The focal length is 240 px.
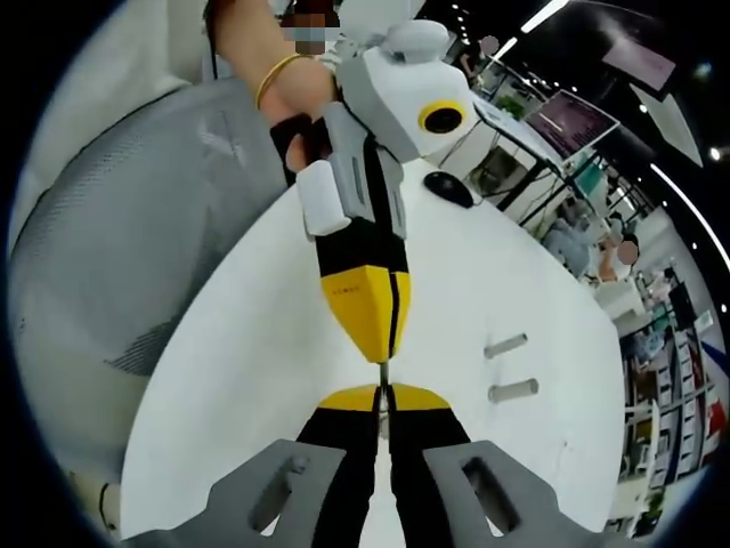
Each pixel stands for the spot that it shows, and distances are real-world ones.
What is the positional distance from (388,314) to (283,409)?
0.143 meters

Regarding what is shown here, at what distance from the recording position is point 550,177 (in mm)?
1480

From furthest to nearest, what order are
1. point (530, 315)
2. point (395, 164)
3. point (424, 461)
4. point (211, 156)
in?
1. point (530, 315)
2. point (211, 156)
3. point (395, 164)
4. point (424, 461)

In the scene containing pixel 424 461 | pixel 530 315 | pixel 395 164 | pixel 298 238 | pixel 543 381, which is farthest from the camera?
pixel 530 315

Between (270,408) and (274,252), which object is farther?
(274,252)

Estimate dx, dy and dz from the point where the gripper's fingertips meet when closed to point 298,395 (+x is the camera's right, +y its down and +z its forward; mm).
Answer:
(-72, 39, 57)

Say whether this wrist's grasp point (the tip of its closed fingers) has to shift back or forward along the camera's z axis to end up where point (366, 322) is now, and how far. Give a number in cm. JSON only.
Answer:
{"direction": "back", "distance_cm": 2.2}

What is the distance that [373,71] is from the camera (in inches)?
3.35

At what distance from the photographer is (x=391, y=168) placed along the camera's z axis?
14.9 cm

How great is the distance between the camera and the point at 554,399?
0.294 metres

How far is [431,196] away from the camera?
16.25 inches

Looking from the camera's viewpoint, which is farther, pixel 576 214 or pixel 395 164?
pixel 576 214

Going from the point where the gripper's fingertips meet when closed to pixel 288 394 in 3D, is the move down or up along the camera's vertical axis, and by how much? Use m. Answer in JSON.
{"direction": "down", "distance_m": 0.038}

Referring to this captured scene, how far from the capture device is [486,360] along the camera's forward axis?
0.280 meters

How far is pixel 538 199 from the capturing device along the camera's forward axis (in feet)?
5.359

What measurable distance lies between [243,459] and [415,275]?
0.910 ft

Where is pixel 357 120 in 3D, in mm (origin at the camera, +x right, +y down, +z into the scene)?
(-11, -85, 110)

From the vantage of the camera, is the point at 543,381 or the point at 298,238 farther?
the point at 543,381

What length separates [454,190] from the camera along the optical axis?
0.416m

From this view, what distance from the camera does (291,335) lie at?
0.207 meters

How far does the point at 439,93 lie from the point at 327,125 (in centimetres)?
5.9

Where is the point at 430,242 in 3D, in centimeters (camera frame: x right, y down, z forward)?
(7.8, -5.2, 34.6)

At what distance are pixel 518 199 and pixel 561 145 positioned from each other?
61.93 inches

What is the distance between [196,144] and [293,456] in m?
0.254

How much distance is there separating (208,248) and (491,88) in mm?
5145

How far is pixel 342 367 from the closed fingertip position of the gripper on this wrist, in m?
0.096

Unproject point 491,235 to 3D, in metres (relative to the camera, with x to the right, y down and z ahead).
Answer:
(0.222, -0.083, 0.431)
